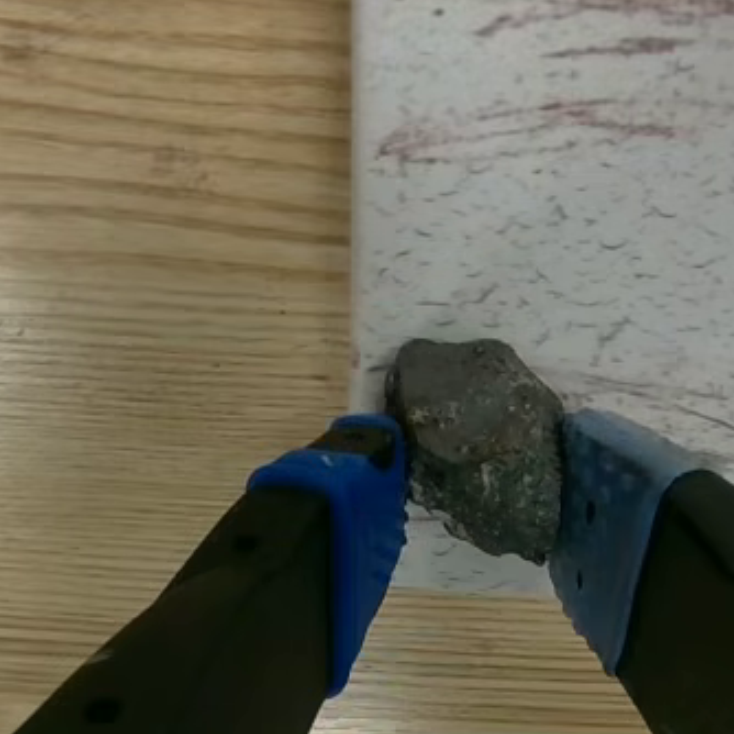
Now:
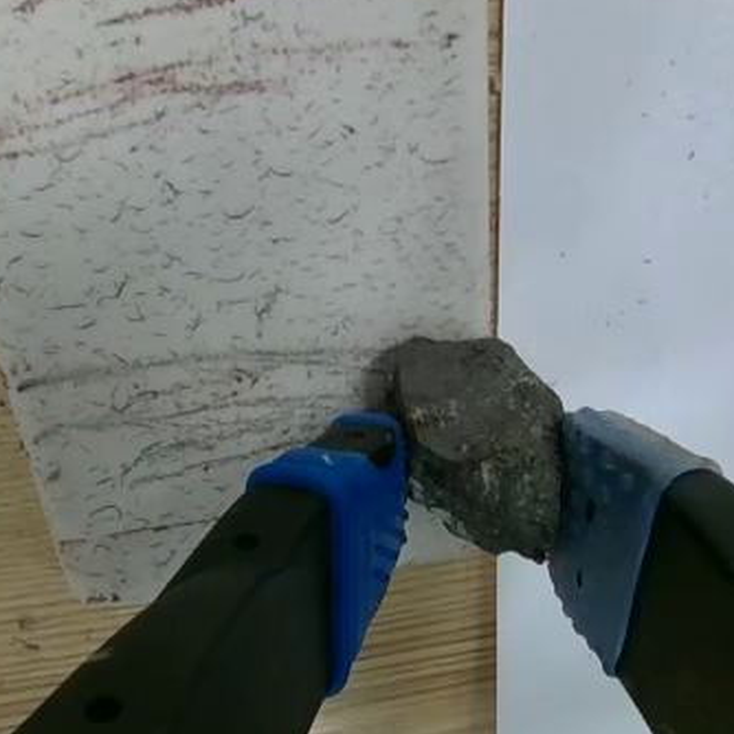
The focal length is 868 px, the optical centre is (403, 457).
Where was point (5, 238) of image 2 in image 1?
[400, 233]
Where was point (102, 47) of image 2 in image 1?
[540, 76]
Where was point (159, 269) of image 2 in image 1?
[525, 283]
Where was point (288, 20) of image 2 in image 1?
[715, 75]
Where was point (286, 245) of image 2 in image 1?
[648, 281]
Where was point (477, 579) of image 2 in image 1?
hidden
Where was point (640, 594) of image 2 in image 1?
on the gripper
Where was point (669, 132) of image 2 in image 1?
out of view
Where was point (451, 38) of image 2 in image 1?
out of view
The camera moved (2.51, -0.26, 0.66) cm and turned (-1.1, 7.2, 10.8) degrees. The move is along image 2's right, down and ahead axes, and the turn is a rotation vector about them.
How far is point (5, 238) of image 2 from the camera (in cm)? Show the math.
In image 1: (400, 233)
Lens distortion: small
Without the rotation = (400, 233) rotated by (1.1, -7.2, -10.8) degrees = (246, 228)
Shift in x = 246 - 5 = 241 px
Pixels from centre = 246 - 403 = -157 px
Depth = (focal length * move right - pixels from centre * move ahead) / shift = (868 * 2.51 - (-157) * 0.66) / 241 = (2178.68 - (-103.62)) / 241 = 2282.3 / 241 = 9.5 cm
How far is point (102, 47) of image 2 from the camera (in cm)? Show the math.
In image 1: (540, 76)
Lens distortion: small
Without the rotation = (540, 76) rotated by (1.1, -7.2, -10.8) degrees = (356, 50)
Shift in x = 356 - 102 = 254 px
Pixels from centre = 356 - 403 = -47 px
Depth = (focal length * move right - pixels from centre * move ahead) / shift = (868 * 2.51 - (-47) * 0.66) / 254 = (2178.68 - (-31.02)) / 254 = 2209.7 / 254 = 8.7 cm
